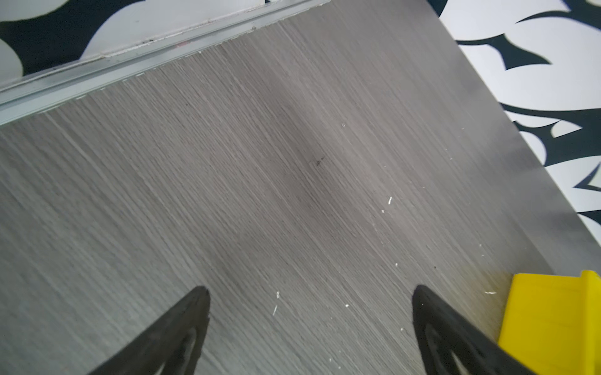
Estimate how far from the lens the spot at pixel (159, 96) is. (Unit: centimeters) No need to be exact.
19 centimeters.

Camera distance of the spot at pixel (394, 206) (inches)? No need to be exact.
It's 10 inches away.

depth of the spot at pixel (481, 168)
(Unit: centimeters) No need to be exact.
35 centimeters.

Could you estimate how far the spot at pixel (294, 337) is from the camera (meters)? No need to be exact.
Around 0.17 meters.

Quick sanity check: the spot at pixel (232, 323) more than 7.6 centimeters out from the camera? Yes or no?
Yes

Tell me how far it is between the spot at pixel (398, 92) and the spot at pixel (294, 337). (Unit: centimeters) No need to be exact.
~33 centimeters

